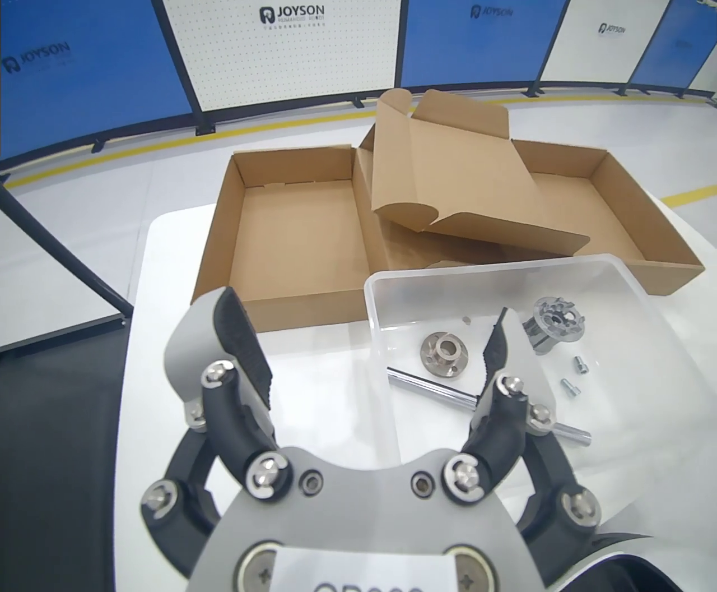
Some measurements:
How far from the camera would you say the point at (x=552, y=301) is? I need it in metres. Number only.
0.313

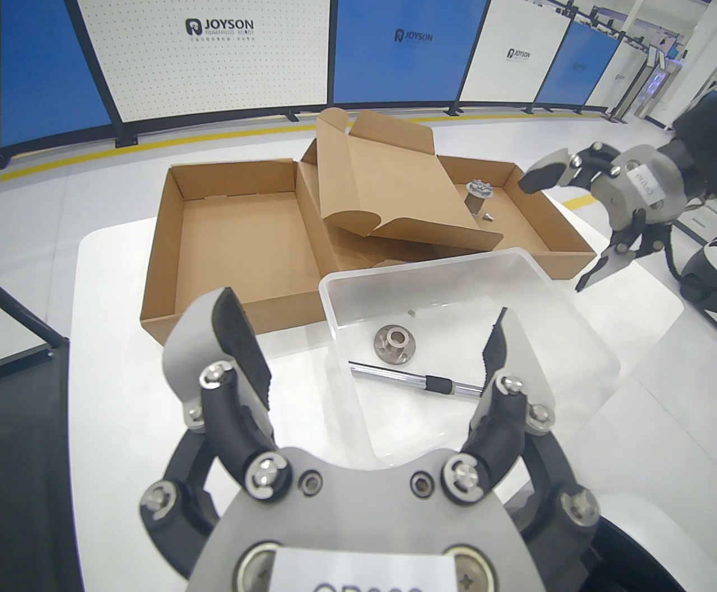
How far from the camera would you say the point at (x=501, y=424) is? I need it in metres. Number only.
0.073

